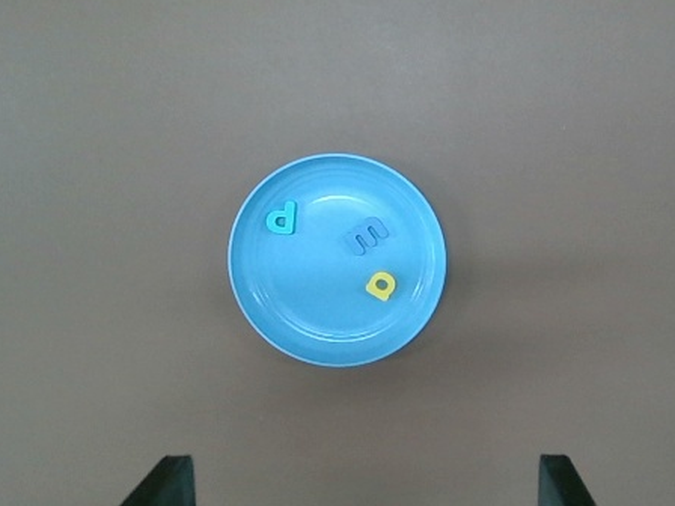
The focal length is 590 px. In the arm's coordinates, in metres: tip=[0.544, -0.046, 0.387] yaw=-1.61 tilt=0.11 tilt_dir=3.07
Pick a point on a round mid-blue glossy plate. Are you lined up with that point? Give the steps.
Round mid-blue glossy plate: pixel (335, 255)
Where the gripper would land: (395, 233)
Offset right in the image ≈ -0.057 m
Offset up in the image ≈ -0.020 m
Image right, in the arm's axes = (cos(yaw), sin(yaw)) = (cos(-1.61), sin(-1.61)) = (-0.039, -0.999)
Image up, in the arm's axes = (-sin(yaw), cos(yaw)) = (0.999, -0.039)
Move = offset right * image right + offset up * image up = -0.057 * (-0.039, -0.999) + (-0.020) * (0.999, -0.039) = (-0.018, 0.058) m
New position = tip + move = (0.544, -0.046) + (-0.018, 0.058) = (0.526, 0.012) m
Distance to move = sqrt((-0.018)^2 + 0.058^2) = 0.061 m
Lined up (within 0.02 m)? 0.061 >= 0.02, so no
